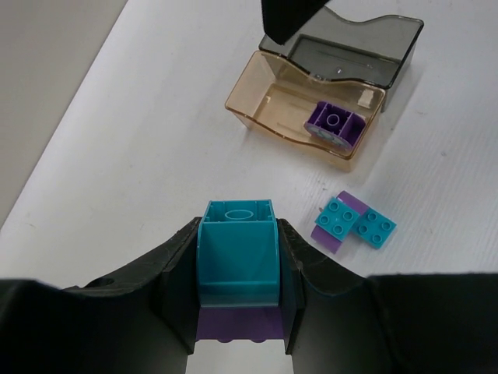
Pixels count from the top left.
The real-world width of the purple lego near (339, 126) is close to 3.8 cm.
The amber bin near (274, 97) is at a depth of 41.0 cm.
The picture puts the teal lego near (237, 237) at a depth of 12.3 cm.
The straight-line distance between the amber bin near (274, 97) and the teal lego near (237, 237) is 32.4 cm.
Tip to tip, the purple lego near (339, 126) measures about 6.1 cm.
